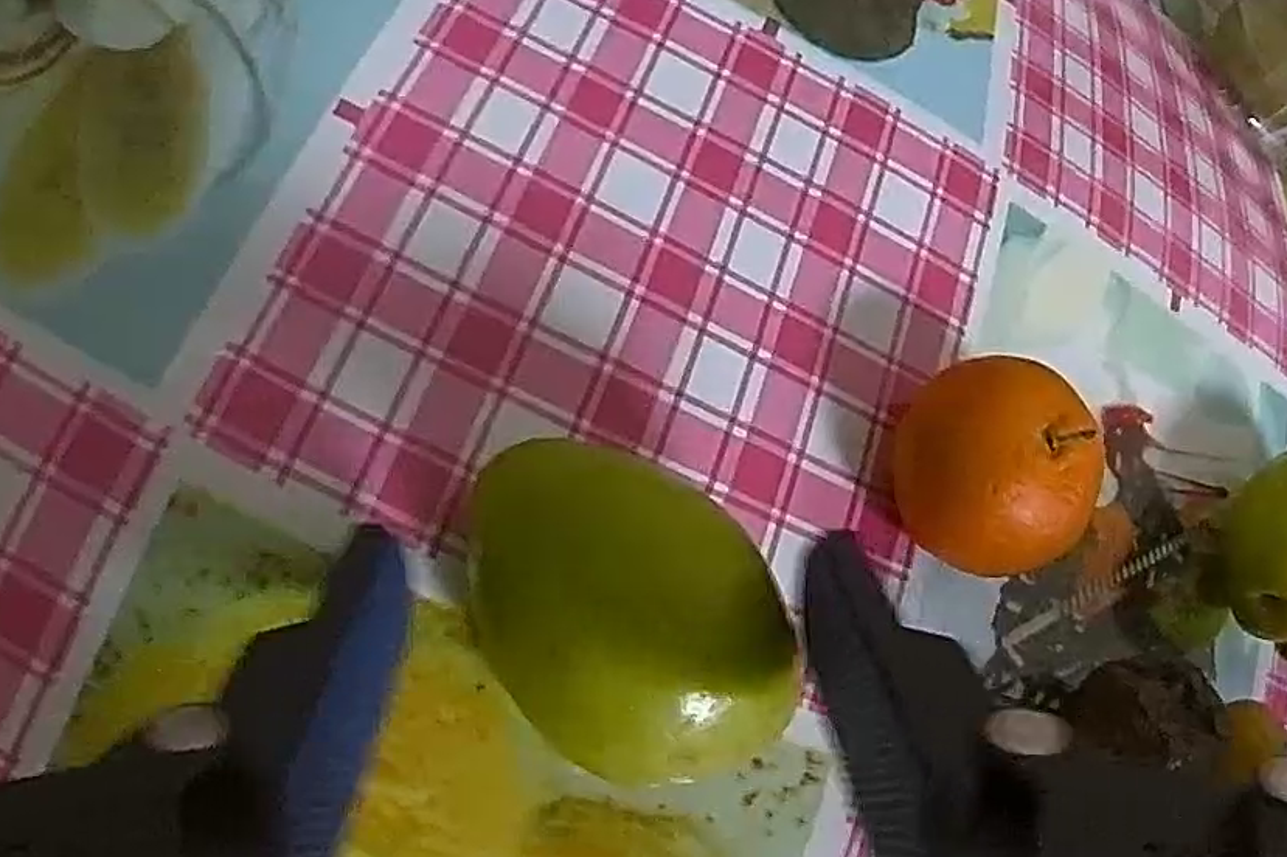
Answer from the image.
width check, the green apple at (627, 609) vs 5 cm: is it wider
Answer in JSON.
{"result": false}
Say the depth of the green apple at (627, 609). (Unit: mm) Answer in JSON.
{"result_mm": 109}
